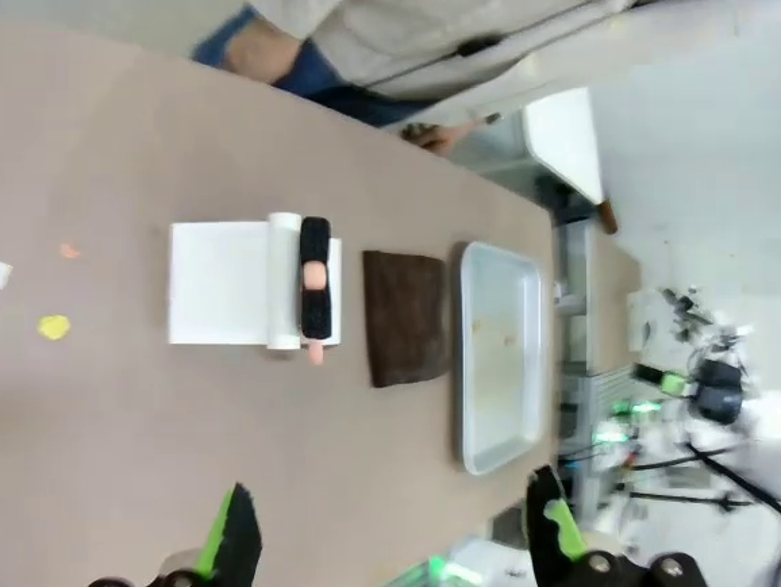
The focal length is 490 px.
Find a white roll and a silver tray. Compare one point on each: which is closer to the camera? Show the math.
White roll: pixel (284, 223), depth ≈ 37.4 cm
Silver tray: pixel (503, 402), depth ≈ 81.9 cm
Compare the depths: 37.4 < 81.9
Answer: white roll
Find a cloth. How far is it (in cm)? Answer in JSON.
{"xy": [314, 80], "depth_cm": 61.5}
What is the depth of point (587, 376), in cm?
183.8
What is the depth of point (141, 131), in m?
0.367
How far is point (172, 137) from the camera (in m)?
0.389
